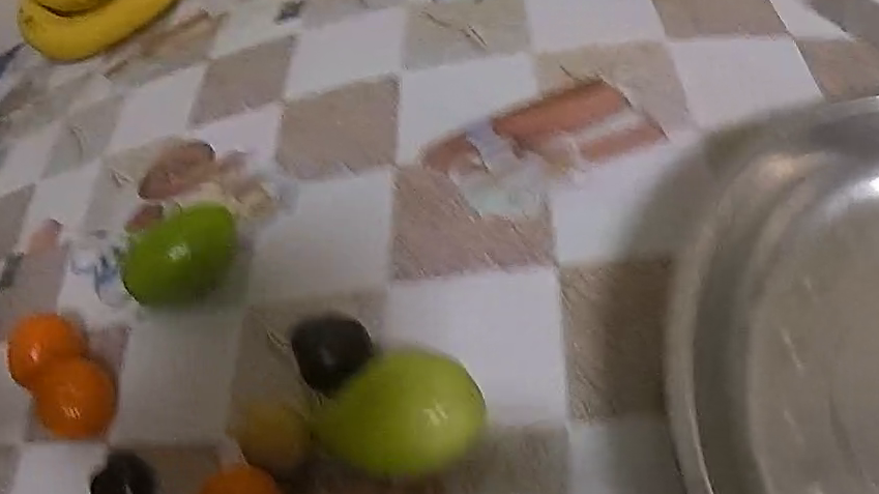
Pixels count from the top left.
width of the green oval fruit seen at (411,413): 2 inches
